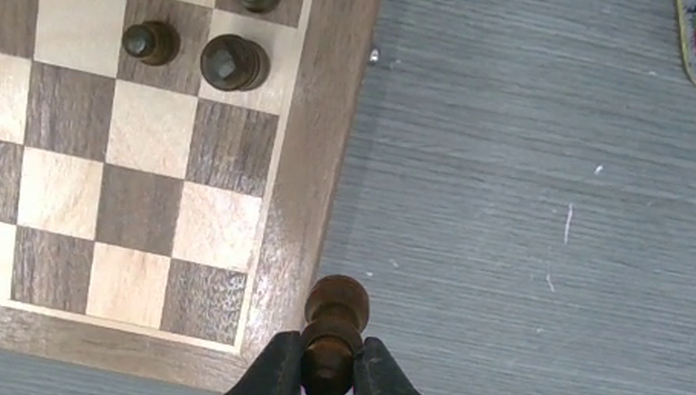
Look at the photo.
The distance between the lens and point (x=187, y=254) is 9.9 in.
The camera is separated from point (x=343, y=363) by 5.3 in.
Point (x=49, y=261) lies at roughly 9.9 in from the camera.
The distance from the camera to point (x=338, y=78) comes out to 9.5 in.
Between point (x=57, y=388) and point (x=370, y=5), the nearer to the camera turns out to be point (x=370, y=5).
